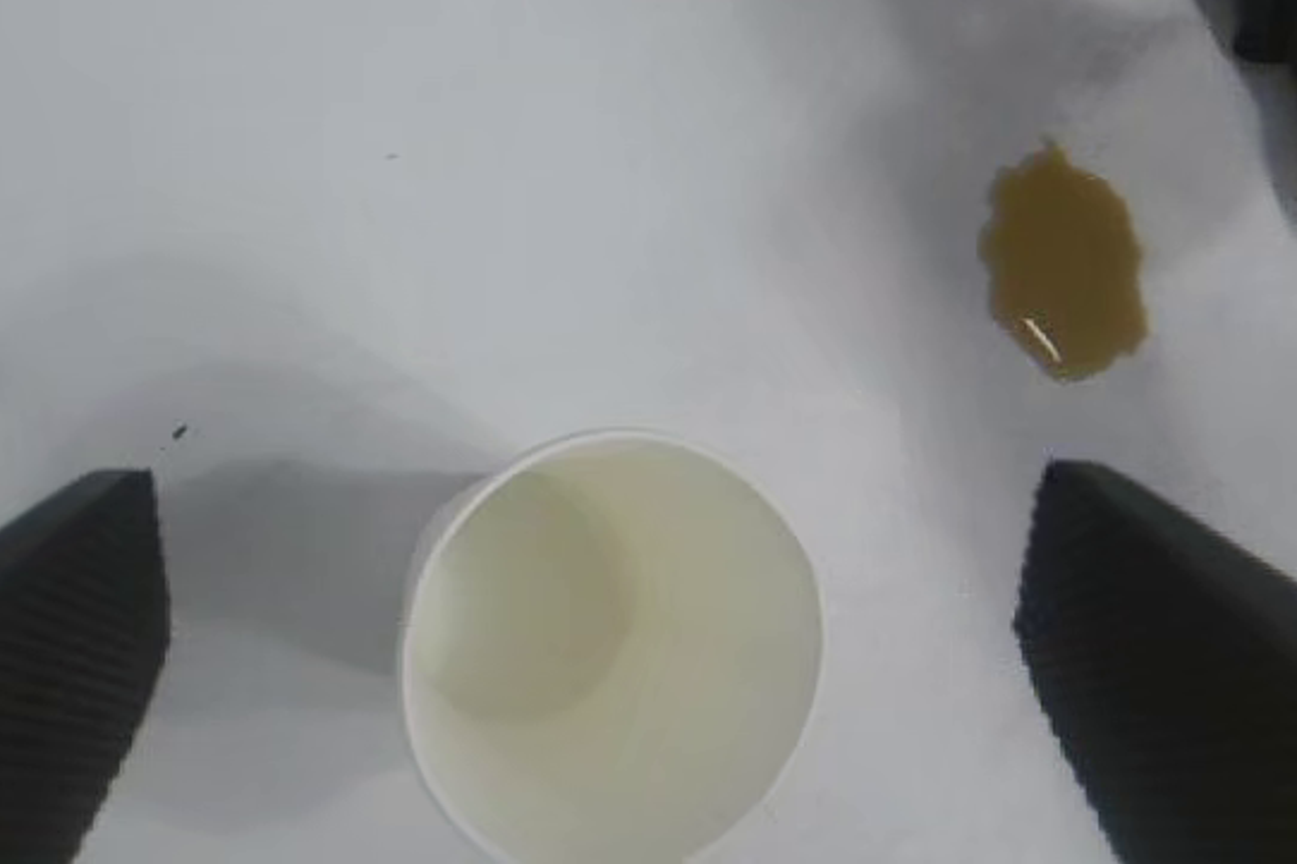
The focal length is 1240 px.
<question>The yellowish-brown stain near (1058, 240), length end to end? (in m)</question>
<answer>I'd say 0.055 m.</answer>
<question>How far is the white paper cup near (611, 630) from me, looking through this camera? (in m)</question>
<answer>About 0.258 m.</answer>
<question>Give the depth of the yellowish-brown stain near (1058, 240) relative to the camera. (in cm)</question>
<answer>29.5 cm or so.</answer>
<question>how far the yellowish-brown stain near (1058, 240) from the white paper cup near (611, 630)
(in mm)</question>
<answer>I'd say 139 mm.</answer>
